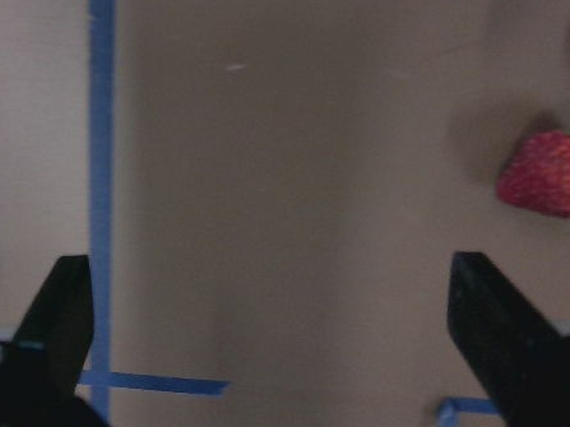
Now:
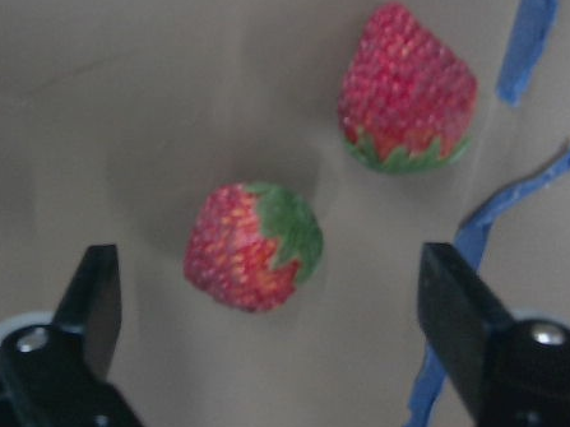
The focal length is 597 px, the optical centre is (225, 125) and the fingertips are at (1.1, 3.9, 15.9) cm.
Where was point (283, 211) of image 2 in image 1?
out of view
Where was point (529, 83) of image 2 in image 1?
out of view
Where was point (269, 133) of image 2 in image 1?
out of view
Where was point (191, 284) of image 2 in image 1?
[501, 200]
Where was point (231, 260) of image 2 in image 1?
[562, 179]
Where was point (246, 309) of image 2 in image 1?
[562, 214]
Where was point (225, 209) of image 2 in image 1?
[552, 146]
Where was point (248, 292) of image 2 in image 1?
out of view
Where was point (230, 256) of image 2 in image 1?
[562, 177]
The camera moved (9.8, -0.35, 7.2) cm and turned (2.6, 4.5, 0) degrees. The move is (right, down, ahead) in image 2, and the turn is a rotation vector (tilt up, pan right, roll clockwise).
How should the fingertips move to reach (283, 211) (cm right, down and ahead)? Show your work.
Same point in image 1: out of view, so can't triangulate
Depth ≈ 14.3 cm
Right of the camera = (x - centre x) · depth / focal length = (283 - 225) · 14.3 / 597 = 1.4 cm
Down from the camera = (y - centre y) · depth / focal length = (211 - 125) · 14.3 / 597 = 2.1 cm
From the fingertips = (right, down, depth) - fingertips = (1.4, 2.1, 14.3) - (1.1, 3.9, 15.9) = (0.3, -1.8, -1.6) cm
If I closed now, would that point be between the fingertips? no
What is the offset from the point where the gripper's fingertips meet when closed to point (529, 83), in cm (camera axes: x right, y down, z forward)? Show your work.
Same point in image 1: out of view, so can't triangulate
Depth ≈ 15.3 cm
Right of the camera = (x - centre x) · depth / focal length = (529 - 225) · 15.3 / 597 = 7.8 cm
Down from the camera = (y - centre y) · depth / focal length = (83 - 125) · 15.3 / 597 = -1.1 cm
From the fingertips = (right, down, depth) - fingertips = (7.8, -1.1, 15.3) - (1.1, 3.9, 15.9) = (6.7, -5.0, -0.6) cm
If I closed now, would that point be between the fingertips? no
